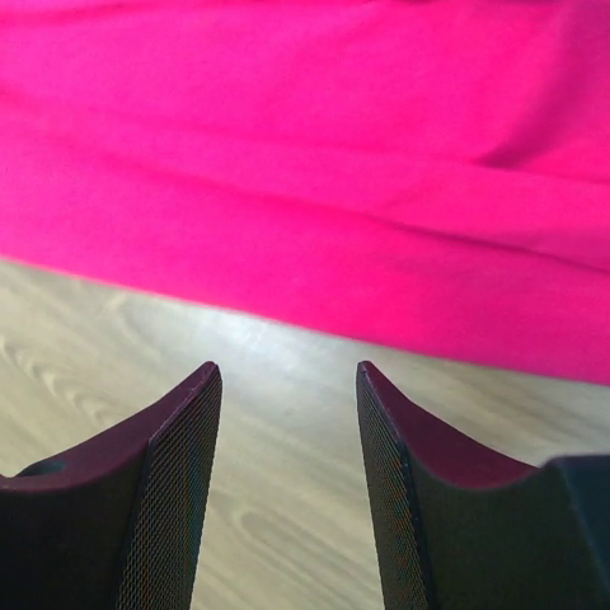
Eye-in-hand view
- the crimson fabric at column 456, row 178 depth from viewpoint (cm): 19.8
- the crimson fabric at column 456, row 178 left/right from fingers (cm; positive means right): 6.7
